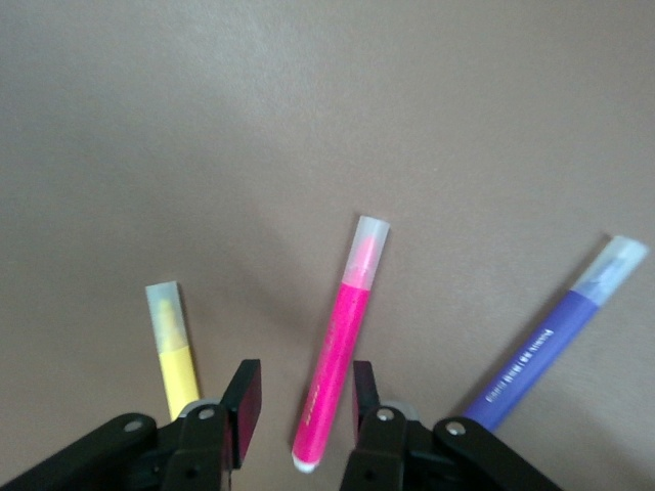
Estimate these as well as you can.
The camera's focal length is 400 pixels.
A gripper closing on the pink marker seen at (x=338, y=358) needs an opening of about 16 millimeters.
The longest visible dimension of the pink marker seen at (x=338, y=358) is 133 millimeters.
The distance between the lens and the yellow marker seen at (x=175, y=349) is 203 millimeters.
